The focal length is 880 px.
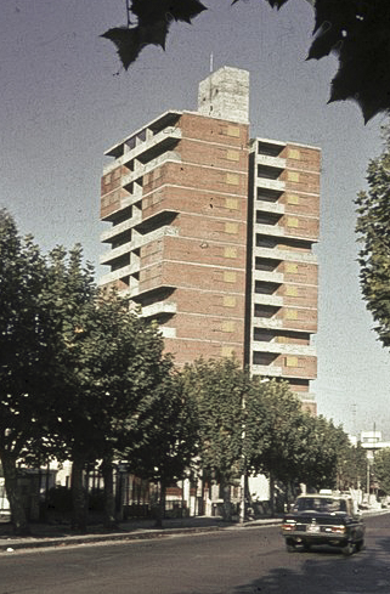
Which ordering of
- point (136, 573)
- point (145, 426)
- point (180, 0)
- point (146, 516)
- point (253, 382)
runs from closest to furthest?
point (180, 0) < point (136, 573) < point (145, 426) < point (146, 516) < point (253, 382)

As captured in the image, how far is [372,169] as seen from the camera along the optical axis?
19100 millimetres

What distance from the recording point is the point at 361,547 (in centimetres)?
2788

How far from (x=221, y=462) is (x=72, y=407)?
23436mm

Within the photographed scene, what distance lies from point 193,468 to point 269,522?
7.13m

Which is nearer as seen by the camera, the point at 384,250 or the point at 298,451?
the point at 384,250

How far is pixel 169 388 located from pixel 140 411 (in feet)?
18.1

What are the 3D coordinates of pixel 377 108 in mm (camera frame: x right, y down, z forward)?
(713, -736, 3457)

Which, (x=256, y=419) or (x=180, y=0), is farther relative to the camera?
(x=256, y=419)

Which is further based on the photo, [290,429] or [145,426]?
[290,429]

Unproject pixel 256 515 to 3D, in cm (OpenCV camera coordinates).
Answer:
(497, 1759, 7025)

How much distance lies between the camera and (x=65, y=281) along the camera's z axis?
3034 cm

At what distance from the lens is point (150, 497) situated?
52.6 meters

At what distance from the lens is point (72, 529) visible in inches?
1383

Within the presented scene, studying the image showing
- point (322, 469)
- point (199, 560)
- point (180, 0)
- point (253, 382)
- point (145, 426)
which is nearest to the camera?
point (180, 0)

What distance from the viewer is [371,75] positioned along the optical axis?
11.3 ft

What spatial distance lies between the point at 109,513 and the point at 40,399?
421 inches

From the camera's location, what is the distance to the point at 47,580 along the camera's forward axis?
1678 centimetres

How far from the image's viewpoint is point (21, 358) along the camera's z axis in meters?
27.0

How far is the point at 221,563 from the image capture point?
71.8 feet

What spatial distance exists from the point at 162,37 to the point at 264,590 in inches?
542

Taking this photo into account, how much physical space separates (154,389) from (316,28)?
33611 millimetres

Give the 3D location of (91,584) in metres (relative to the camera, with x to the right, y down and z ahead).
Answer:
(-1.89, 5.26, 16.04)
